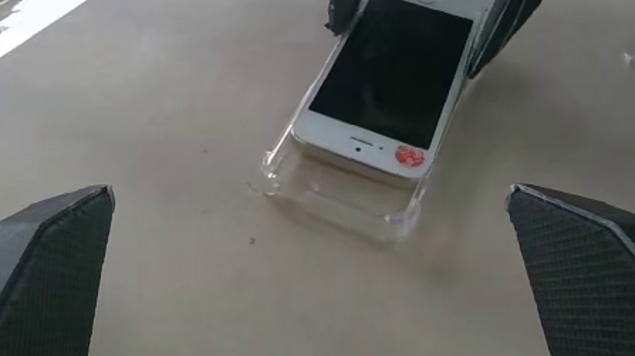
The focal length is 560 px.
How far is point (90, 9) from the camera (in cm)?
28.1
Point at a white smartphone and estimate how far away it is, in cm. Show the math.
Position in the image: (378, 109)
Opposite edges: (333, 52), (457, 100)
Size in pixels = √((457 - 333)² + (100 - 52)²) = 133 px
True size ≈ 5.7 cm
Distance from the camera = focal length · true size / size in pixels = 560 · 5.7 / 133 = 24.0 cm
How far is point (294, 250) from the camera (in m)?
0.19
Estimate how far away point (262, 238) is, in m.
0.19
